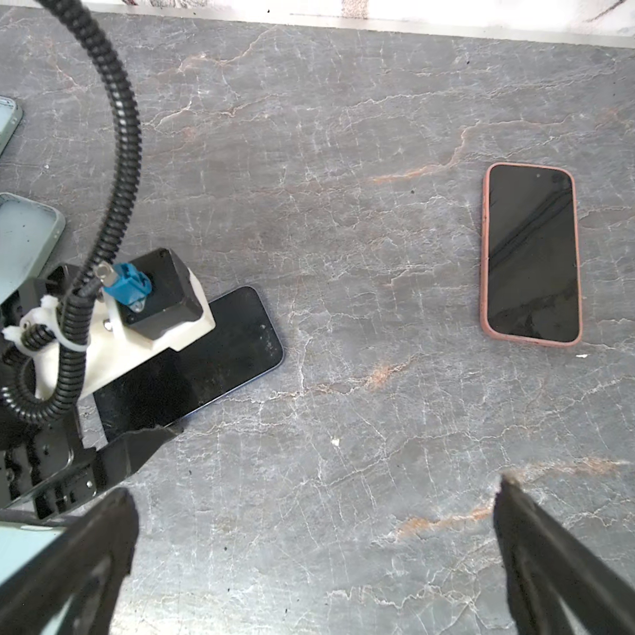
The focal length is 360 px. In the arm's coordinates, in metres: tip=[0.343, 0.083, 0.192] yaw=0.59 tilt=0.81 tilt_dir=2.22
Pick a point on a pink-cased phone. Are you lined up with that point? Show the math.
Pink-cased phone: at (484, 252)
Spot straight below the gripper: (326, 464)
Gap right in the image ≈ 0.135 m
Gap up in the image ≈ 0.151 m
Image right, in the arm's axes = (cos(yaw), sin(yaw)) = (cos(0.59), sin(0.59)) = (0.831, 0.556)
Image up, in the arm's axes = (-sin(yaw), cos(yaw)) = (-0.556, 0.831)
Move = gap right × image right + gap up × image up = 0.135 × (0.831, 0.556) + 0.151 × (-0.556, 0.831) = (0.028, 0.201) m
New position = tip + move = (0.343, 0.083) + (0.028, 0.201) = (0.371, 0.284) m
Distance to move = √(0.028² + 0.201²) = 0.203 m
Lined up (within 0.02 m)? 0.203 ≥ 0.02, so no
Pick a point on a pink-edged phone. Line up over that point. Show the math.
Pink-edged phone: at (530, 289)
Spot straight below the gripper: (326, 464)
Gap right in the image ≈ 0.167 m
Gap up in the image ≈ 0.122 m
Image right, in the arm's axes = (cos(yaw), sin(yaw)) = (cos(0.59), sin(0.59)) = (0.831, 0.556)
Image up, in the arm's axes = (-sin(yaw), cos(yaw)) = (-0.556, 0.831)
Move = gap right × image right + gap up × image up = 0.167 × (0.831, 0.556) + 0.122 × (-0.556, 0.831) = (0.071, 0.194) m
New position = tip + move = (0.343, 0.083) + (0.071, 0.194) = (0.414, 0.277) m
Distance to move = √(0.071² + 0.194²) = 0.207 m
Already lined up (within 0.02 m)? 0.207 ≥ 0.02, so no
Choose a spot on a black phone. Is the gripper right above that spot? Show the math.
Black phone: at (181, 380)
Spot straight below the gripper: (326, 464)
Gap right in the image ≈ -0.112 m
Gap up in the image ≈ 0.058 m
Image right, in the arm's axes = (cos(yaw), sin(yaw)) = (cos(0.59), sin(0.59)) = (0.831, 0.556)
Image up, in the arm's axes = (-sin(yaw), cos(yaw)) = (-0.556, 0.831)
Move = gap right × image right + gap up × image up = -0.112 × (0.831, 0.556) + 0.058 × (-0.556, 0.831) = (-0.125, -0.014) m
New position = tip + move = (0.343, 0.083) + (-0.125, -0.014) = (0.218, 0.069) m
Distance to move = √((-0.125)² + (-0.014)²) = 0.126 m
Lined up (within 0.02 m)? 0.126 ≥ 0.02, so no
